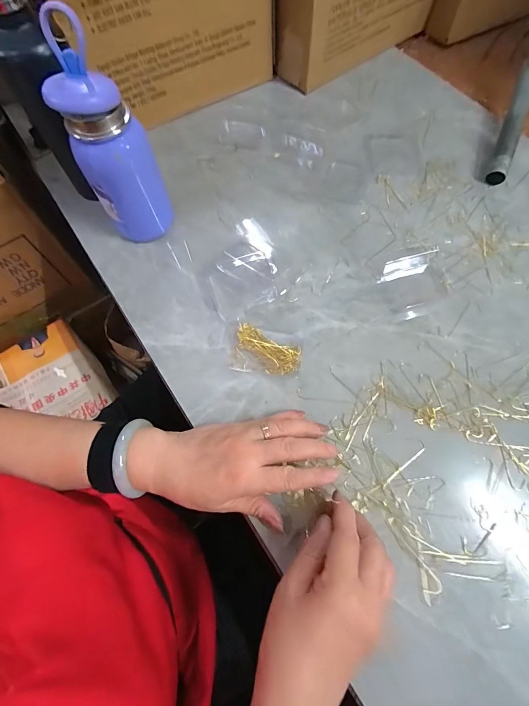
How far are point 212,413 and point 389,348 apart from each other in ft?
0.658

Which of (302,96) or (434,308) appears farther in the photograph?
(302,96)

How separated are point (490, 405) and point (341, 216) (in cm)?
28.0

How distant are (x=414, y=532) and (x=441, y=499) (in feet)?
0.130

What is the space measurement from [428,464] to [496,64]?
2.259ft

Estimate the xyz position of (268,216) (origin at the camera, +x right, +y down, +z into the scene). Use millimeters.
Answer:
(5, -175, 429)

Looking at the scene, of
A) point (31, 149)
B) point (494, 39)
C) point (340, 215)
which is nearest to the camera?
point (340, 215)

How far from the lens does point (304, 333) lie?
36.8cm

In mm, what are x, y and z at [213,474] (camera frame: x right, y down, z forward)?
(-42, 99, 270)

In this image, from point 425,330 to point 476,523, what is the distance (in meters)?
0.191

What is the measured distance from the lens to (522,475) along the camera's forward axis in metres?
0.313

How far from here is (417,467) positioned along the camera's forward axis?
1.034 feet

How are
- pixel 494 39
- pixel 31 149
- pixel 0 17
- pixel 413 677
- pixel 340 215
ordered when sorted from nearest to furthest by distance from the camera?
pixel 413 677
pixel 0 17
pixel 340 215
pixel 31 149
pixel 494 39

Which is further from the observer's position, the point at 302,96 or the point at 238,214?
the point at 302,96

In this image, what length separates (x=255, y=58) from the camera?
0.499m

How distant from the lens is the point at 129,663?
213 millimetres

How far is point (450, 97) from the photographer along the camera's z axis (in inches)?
20.64

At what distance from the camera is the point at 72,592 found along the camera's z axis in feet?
0.721

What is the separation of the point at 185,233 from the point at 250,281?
111 mm

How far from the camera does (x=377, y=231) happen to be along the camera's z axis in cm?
42.3

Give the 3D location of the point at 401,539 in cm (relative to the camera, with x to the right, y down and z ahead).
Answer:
(12.0, 16.3, 29.1)

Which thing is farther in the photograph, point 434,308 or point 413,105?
point 413,105

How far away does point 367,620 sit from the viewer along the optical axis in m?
0.218
